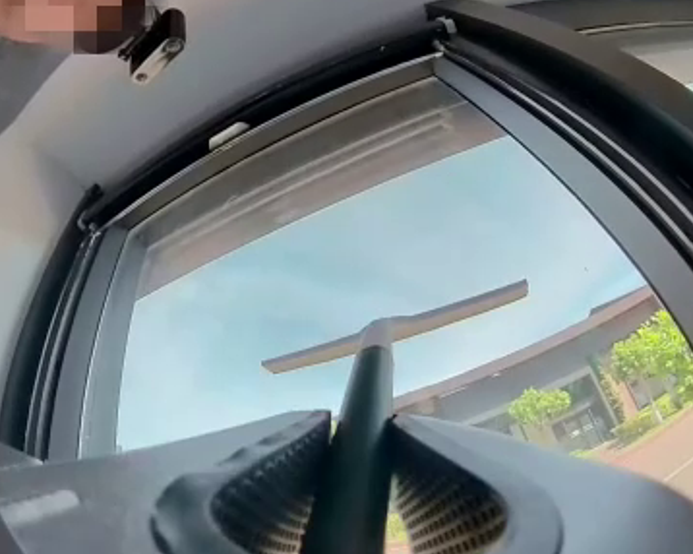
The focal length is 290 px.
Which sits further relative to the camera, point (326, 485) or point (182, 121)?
point (182, 121)

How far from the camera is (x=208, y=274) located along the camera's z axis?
501 millimetres

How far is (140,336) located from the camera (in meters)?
0.500

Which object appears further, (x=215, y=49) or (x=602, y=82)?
(x=215, y=49)

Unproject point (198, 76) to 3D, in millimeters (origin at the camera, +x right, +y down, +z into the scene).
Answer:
(-285, -381, 464)

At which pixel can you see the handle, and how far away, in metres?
(343, 523), 0.071 metres

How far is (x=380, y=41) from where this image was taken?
0.392 meters

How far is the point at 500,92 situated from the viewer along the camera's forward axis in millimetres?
303

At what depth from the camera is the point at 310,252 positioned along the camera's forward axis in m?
0.433

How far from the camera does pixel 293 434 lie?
0.083 metres

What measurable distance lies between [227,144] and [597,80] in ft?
1.639

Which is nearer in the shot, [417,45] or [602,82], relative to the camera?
[602,82]

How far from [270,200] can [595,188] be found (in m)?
0.484

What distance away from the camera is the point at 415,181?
0.413 meters

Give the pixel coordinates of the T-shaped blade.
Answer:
[401, 330]

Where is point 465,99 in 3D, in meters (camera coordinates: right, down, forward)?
(0.187, -0.281, 0.403)

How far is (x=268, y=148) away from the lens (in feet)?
1.842

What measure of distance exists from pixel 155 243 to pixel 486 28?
0.731m

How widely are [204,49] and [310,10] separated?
0.204 metres
